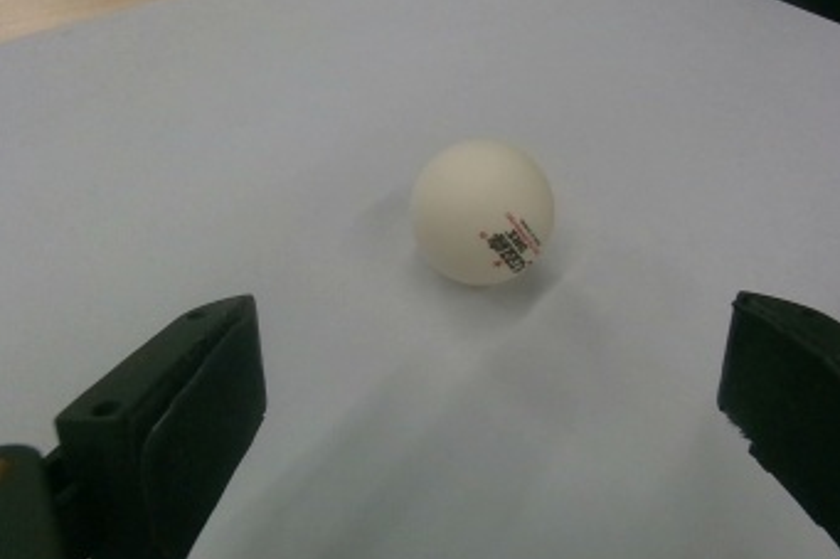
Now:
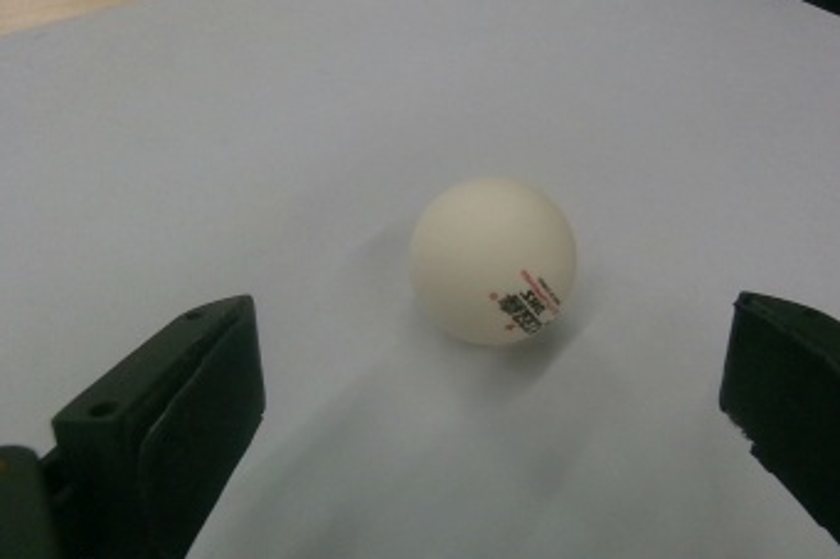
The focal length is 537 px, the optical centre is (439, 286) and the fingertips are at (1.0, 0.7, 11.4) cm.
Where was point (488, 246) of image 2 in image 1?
[478, 193]
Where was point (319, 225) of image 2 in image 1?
[325, 195]
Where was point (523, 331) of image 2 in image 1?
[509, 268]
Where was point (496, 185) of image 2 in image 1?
[484, 145]
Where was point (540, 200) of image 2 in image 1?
[522, 158]
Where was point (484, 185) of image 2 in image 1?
[473, 145]
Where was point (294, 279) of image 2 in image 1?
[304, 243]
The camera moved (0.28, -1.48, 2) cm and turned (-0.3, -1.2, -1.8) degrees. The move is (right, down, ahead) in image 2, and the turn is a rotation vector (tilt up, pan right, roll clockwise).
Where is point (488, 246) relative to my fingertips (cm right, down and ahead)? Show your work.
In image 1: (478, 193)
Lens distortion: small
Corrected for the turn = (478, 193) rotated by (0.3, 1.2, 1.8) degrees = (492, 191)
Parallax in y = 191 − 246 = -55 px
Pixels from centre = 191 − 286 = -95 px
Depth = (focal length × move down − pixels from centre × move ahead) ÷ parallax = (537 × (-1.48) − (-95) × 2) ÷ (-55) = (-794.76 − (-190)) ÷ (-55) = -604.76 ÷ (-55) = 11.0 cm
Right of the camera = (x − centre x) × depth ÷ focal length = (488 − 439) × 11.0 ÷ 537 = 1.0 cm
Down from the camera = (y − centre y) × depth ÷ focal length = (246 − 286) × 11.0 ÷ 537 = -0.8 cm
Offset = (right, down, depth) − fingertips = (1.0, -0.8, 11.0) − (1.0, 0.7, 11.4) = (0.0, -1.5, -0.4) cm
Between the fingers? maybe
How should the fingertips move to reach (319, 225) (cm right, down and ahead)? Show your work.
In image 1: (325, 195)
Lens distortion: small
Corrected for the turn = (325, 195) rotated by (0.3, 1.2, 1.8) degrees = (340, 189)
Parallax in y = 189 − 225 = -36 px
Pixels from centre = 189 − 286 = -97 px
Depth = (focal length × move down − pixels from centre × move ahead) ÷ parallax = (537 × (-1.48) − (-97) × 2) ÷ (-36) = (-794.76 − (-194)) ÷ (-36) = -600.76 ÷ (-36) = 16.7 cm
Right of the camera = (x − centre x) × depth ÷ focal length = (319 − 439) × 16.7 ÷ 537 = -3.7 cm
Down from the camera = (y − centre y) × depth ÷ focal length = (225 − 286) × 16.7 ÷ 537 = -1.9 cm
Offset = (right, down, depth) − fingertips = (-3.7, -1.9, 16.7) − (1.0, 0.7, 11.4) = (-4.7, -2.6, 5.3) cm
Between the fingers? no
